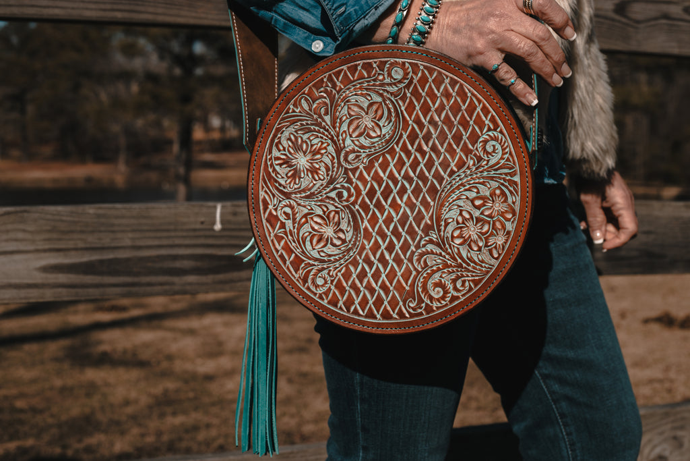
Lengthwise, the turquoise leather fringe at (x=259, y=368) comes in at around 189 mm.
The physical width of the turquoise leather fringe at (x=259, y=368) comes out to 31 mm.
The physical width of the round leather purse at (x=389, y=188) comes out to 236 mm.
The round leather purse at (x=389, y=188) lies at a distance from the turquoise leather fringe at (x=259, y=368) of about 221 mm.
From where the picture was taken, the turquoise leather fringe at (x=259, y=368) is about 694 mm away.
